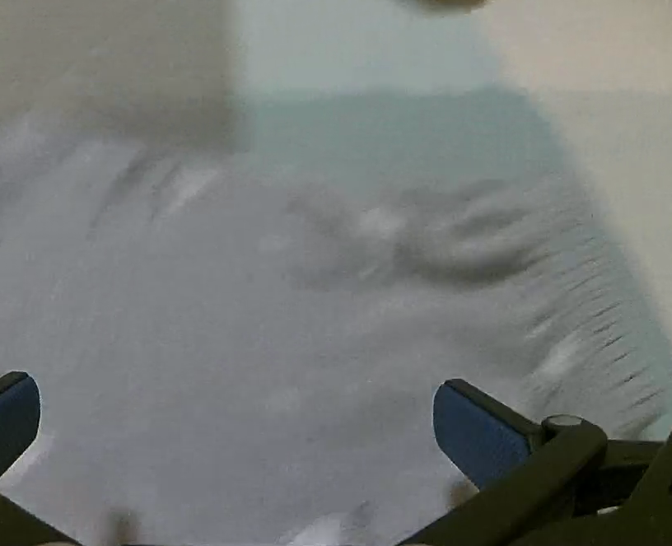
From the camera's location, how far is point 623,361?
22.3 cm

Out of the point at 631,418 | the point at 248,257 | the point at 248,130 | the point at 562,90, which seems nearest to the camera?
the point at 631,418

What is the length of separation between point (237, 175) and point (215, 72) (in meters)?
0.111

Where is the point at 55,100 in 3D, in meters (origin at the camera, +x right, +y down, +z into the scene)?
(-0.162, -0.101, 0.320)

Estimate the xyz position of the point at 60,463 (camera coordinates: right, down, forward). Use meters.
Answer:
(-0.089, 0.065, 0.181)

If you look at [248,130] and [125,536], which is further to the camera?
[248,130]

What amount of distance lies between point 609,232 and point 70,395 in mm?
246

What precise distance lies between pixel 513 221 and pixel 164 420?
15.4 cm

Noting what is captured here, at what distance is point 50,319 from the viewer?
0.716ft

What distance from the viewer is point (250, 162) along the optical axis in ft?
0.949

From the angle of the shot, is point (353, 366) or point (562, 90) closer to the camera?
point (353, 366)

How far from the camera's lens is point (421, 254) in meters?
0.237

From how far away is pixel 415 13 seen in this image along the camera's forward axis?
1.386 ft

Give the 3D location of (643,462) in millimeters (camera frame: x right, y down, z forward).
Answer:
(50, 30, 86)

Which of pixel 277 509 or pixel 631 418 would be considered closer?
pixel 277 509

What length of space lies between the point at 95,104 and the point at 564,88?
291 mm

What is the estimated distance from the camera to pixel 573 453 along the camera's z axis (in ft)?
0.281

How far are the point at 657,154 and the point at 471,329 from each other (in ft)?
0.649

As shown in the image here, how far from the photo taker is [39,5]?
0.409m

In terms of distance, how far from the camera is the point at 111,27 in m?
0.382

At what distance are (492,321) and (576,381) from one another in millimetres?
39

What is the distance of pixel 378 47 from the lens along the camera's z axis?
38.1 centimetres

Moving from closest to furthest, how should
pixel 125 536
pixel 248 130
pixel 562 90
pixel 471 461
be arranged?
1. pixel 471 461
2. pixel 125 536
3. pixel 248 130
4. pixel 562 90
